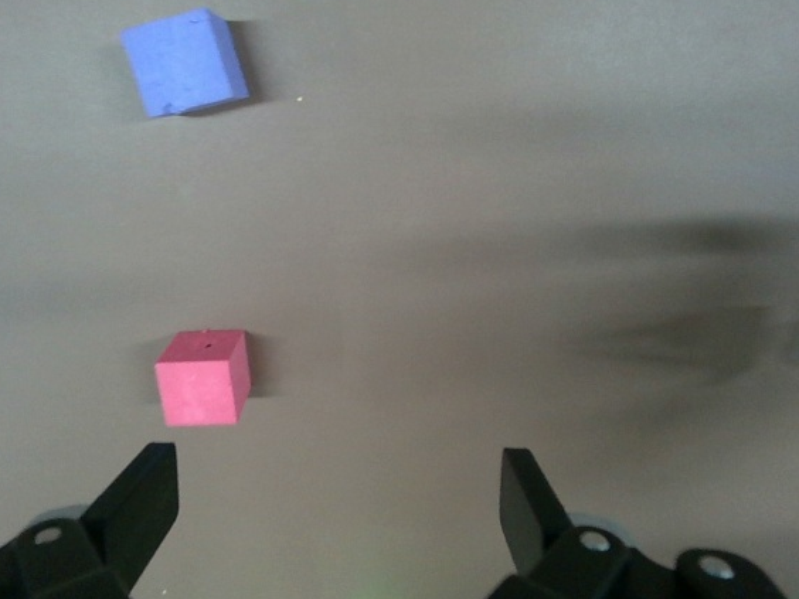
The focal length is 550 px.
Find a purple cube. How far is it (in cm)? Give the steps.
Location: (182, 60)
Edge pixels: (170, 17), (198, 110)
Size in the image = √((198 - 170)² + (110 - 17)²) = 97 px
Physical size ≈ 6.1 cm
Distance from the camera = focal length × physical size / size in the image = 550 × 6.1 / 97 = 34.6 cm
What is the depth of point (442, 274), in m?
0.480
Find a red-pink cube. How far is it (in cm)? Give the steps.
Location: (206, 378)
Edge pixels: (202, 332), (202, 425)
Size in the image = 425 - 332 = 93 px
Physical size ≈ 8.0 cm
Distance from the camera = focal length × physical size / size in the image = 550 × 8.0 / 93 = 47.3 cm
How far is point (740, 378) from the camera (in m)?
0.518
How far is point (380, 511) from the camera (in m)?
0.557
